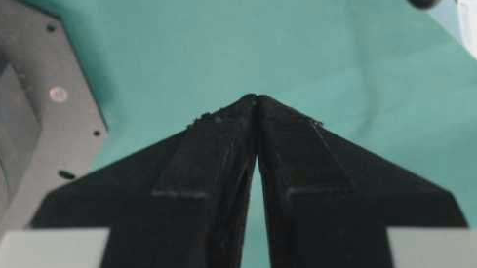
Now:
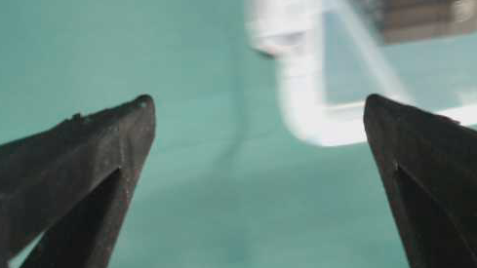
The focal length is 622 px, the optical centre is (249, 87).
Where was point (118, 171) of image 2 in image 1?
on the gripper
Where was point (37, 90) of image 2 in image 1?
[173, 89]
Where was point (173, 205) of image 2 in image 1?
hidden
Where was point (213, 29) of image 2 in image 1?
[337, 5]
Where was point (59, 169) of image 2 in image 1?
on the gripper
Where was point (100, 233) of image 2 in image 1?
on the gripper
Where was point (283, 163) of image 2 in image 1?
[414, 134]
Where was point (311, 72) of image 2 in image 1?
out of view
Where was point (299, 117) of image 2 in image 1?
out of view
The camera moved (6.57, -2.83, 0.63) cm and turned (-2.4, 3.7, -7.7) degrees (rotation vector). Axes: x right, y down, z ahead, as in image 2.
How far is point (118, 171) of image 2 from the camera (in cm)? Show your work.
In image 1: it moves with the camera, so can't triangulate
Estimated depth: about 14.4 cm
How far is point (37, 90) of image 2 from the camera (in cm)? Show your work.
In image 1: (173, 89)
Lens distortion: small
Corrected for the turn = (173, 89) rotated by (2.4, -3.7, 7.7) degrees = (134, 50)
Shift in x = 134 - 37 = 97 px
Pixels from centre = 134 - 249 = -115 px
Depth = (focal length * move right - pixels from centre * move ahead) / shift = (622 * 6.57 - (-115) * 0.63) / 97 = (4086.54 - (-72.45)) / 97 = 4158.99 / 97 = 42.9 cm
